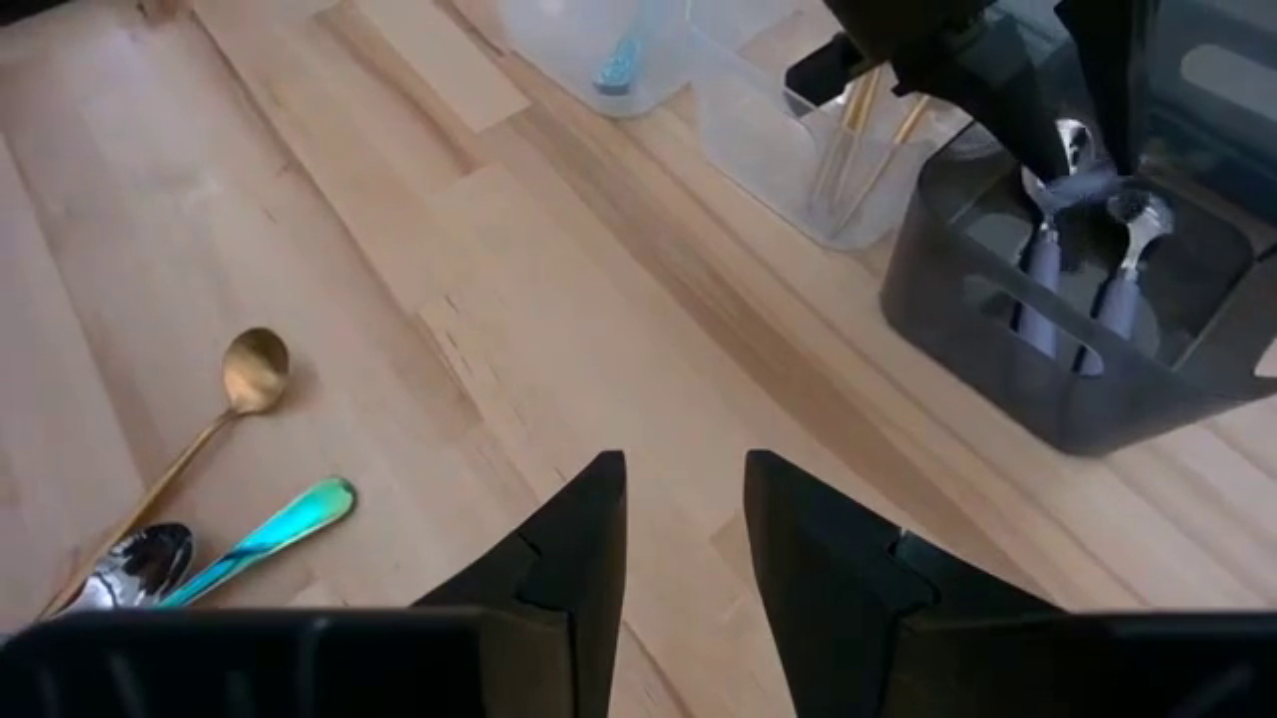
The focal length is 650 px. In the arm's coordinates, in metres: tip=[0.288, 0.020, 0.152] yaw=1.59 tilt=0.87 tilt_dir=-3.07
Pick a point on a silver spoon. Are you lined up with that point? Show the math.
Silver spoon: at (1142, 210)
Spot straight below the gripper: (686, 618)
Error right in the image ≈ 0.241 m
Error up in the image ≈ 0.195 m
Image right, in the arm's axes = (cos(yaw), sin(yaw)) = (cos(1.59), sin(1.59)) = (-0.019, 1.000)
Image up, in the arm's axes = (-sin(yaw), cos(yaw)) = (-1.000, -0.019)
Move = error right × image right + error up × image up = 0.241 × (-0.019, 1.000) + 0.195 × (-1.000, -0.019) = (-0.200, 0.237) m
Target = tip + move = (0.288, 0.020) + (-0.200, 0.237) = (0.088, 0.257) m
Length of the move = √((-0.200)² + 0.237²) = 0.310 m
Lined up (within 0.02 m)? 0.310 ≥ 0.02, so no
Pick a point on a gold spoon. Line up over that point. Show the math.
Gold spoon: at (254, 361)
Spot straight below the gripper: (686, 618)
Error right in the image ≈ -0.196 m
Error up in the image ≈ 0.108 m
Image right, in the arm's axes = (cos(yaw), sin(yaw)) = (cos(1.59), sin(1.59)) = (-0.019, 1.000)
Image up, in the arm's axes = (-sin(yaw), cos(yaw)) = (-1.000, -0.019)
Move = error right × image right + error up × image up = -0.196 × (-0.019, 1.000) + 0.108 × (-1.000, -0.019) = (-0.104, -0.198) m
Target = tip + move = (0.288, 0.020) + (-0.104, -0.198) = (0.184, -0.178) m
Length of the move = √((-0.104)² + (-0.198)²) = 0.224 m
Lined up before the move (within 0.02 m)? 0.224 ≥ 0.02, so no
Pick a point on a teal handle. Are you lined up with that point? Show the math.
Teal handle: at (322, 507)
Spot straight below the gripper: (686, 618)
Error right in the image ≈ -0.152 m
Error up in the image ≈ 0.042 m
Image right, in the arm's axes = (cos(yaw), sin(yaw)) = (cos(1.59), sin(1.59)) = (-0.019, 1.000)
Image up, in the arm's axes = (-sin(yaw), cos(yaw)) = (-1.000, -0.019)
Move = error right × image right + error up × image up = -0.152 × (-0.019, 1.000) + 0.042 × (-1.000, -0.019) = (-0.039, -0.153) m
Target = tip + move = (0.288, 0.020) + (-0.039, -0.153) = (0.249, -0.133) m
Length of the move = √((-0.039)² + (-0.153)²) = 0.158 m
Lined up (within 0.02 m)? 0.158 ≥ 0.02, so no
